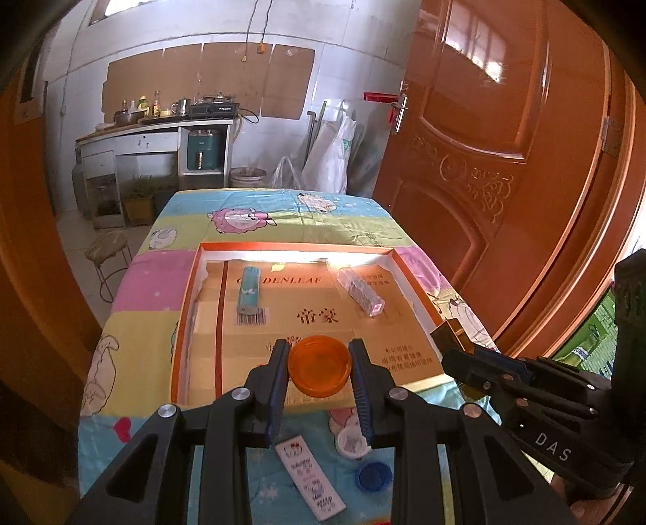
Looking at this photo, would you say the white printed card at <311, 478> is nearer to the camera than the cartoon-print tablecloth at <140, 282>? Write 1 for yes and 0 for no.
1

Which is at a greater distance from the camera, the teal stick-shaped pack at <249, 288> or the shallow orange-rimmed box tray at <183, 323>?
The teal stick-shaped pack

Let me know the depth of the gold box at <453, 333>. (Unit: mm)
Around 146 mm

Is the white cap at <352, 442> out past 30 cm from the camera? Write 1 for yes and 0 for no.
0

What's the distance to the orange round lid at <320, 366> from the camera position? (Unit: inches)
Around 4.8 in

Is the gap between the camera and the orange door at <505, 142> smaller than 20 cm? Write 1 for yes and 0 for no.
0

